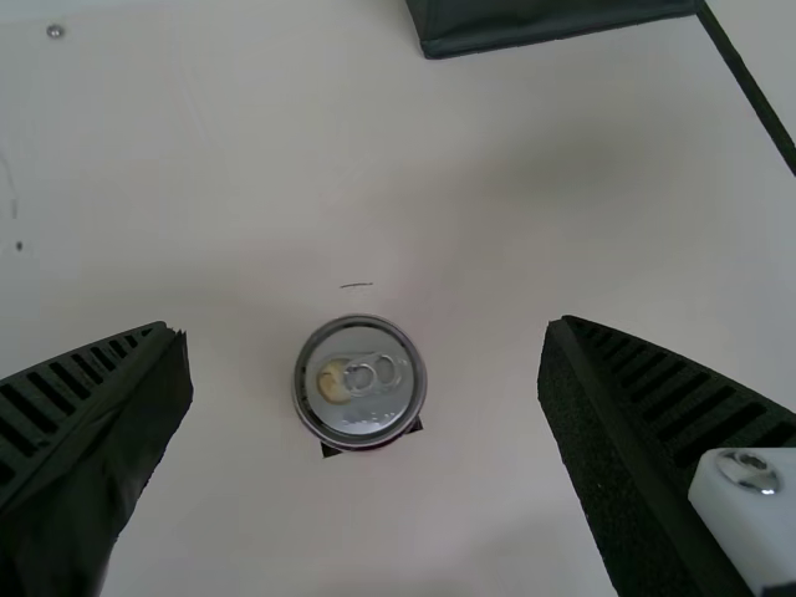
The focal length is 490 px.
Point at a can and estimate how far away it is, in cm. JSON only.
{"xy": [360, 404], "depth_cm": 33.6}
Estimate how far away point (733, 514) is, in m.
0.060
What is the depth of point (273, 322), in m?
0.358
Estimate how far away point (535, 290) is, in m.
0.379
